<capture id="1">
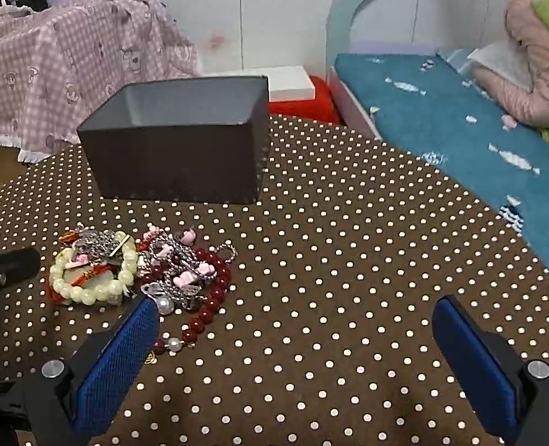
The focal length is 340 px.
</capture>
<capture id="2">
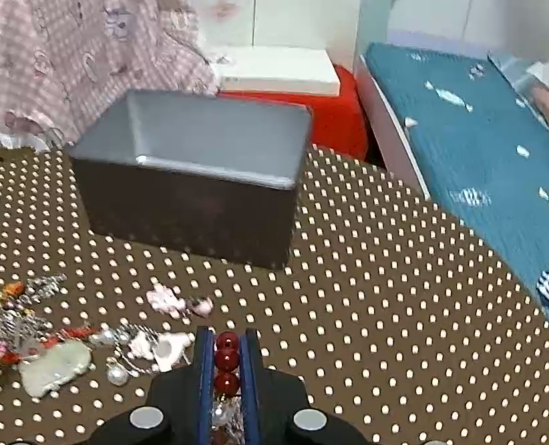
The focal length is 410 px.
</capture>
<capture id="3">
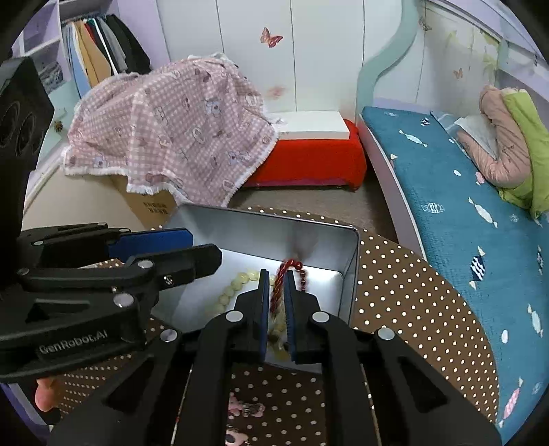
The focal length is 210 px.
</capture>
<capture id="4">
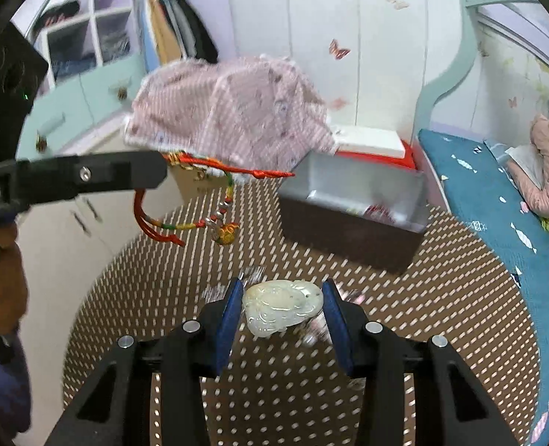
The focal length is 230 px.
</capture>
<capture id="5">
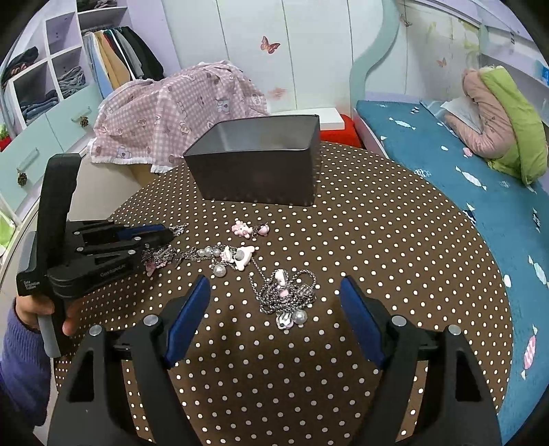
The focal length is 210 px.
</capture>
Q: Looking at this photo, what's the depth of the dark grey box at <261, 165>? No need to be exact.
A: Estimated at 20 cm.
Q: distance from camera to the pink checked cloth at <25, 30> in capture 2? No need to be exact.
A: 61 cm or so.
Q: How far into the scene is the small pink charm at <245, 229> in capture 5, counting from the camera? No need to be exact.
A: Approximately 21 cm.
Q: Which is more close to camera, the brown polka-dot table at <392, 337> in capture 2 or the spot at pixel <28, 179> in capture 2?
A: The brown polka-dot table at <392, 337> in capture 2, it seems.
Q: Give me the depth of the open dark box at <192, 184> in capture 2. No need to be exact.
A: It's 23 cm away.
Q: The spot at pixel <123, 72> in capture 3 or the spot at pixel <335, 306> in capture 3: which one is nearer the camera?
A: Closer: the spot at pixel <335, 306> in capture 3
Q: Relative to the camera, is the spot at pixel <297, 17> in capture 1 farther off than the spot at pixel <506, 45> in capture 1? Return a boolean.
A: True
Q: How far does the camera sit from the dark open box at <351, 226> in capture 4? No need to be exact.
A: Roughly 19 cm from the viewpoint.
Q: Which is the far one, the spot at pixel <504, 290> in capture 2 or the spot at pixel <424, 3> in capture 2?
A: It would be the spot at pixel <424, 3> in capture 2.
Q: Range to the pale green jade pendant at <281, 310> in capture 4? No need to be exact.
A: Looks like 11 cm.
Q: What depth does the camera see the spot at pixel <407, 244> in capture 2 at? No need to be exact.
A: Roughly 29 cm.
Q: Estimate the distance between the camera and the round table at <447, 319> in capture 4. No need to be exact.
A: Estimated at 16 cm.
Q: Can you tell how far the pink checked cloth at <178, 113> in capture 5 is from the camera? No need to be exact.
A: Estimated at 66 cm.
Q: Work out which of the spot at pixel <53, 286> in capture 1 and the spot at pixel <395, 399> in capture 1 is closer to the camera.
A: The spot at pixel <395, 399> in capture 1 is closer to the camera.
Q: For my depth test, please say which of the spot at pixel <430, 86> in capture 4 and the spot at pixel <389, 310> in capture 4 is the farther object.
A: It would be the spot at pixel <430, 86> in capture 4.
